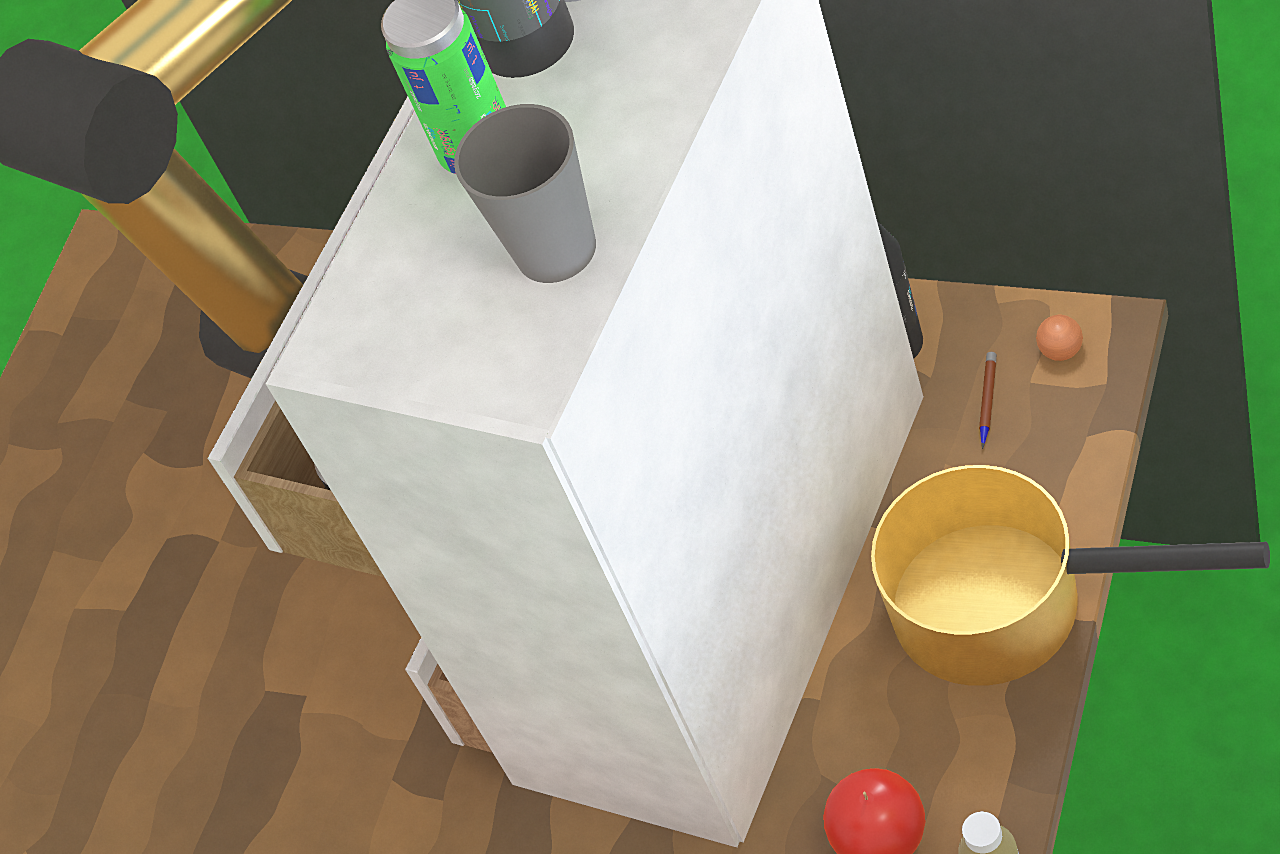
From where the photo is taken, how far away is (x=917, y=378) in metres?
2.419

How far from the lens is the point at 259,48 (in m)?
2.911

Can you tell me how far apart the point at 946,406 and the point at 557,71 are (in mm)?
665

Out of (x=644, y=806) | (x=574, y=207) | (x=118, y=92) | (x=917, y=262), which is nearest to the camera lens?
(x=574, y=207)

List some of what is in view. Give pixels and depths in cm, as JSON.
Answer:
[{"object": "ball", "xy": [1059, 337], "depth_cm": 240.0}, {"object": "pot", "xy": [1001, 572], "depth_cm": 231.4}]

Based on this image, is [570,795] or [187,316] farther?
[187,316]

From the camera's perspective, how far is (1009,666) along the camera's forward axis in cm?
223.5

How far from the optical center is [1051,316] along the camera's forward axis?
2418 mm

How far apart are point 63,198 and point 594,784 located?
2.143 metres

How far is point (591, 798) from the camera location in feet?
7.438

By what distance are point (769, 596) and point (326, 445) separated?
0.470m

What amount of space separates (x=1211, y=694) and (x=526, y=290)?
158.2 cm

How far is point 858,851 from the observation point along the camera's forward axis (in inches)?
84.15

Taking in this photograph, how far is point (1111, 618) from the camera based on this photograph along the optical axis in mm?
3220

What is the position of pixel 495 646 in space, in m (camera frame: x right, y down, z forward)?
(-0.114, 0.174, 2.060)

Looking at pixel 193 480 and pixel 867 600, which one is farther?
pixel 193 480

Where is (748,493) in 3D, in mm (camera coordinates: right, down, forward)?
(87, 53, 2082)

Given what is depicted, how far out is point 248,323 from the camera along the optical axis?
237.1 centimetres
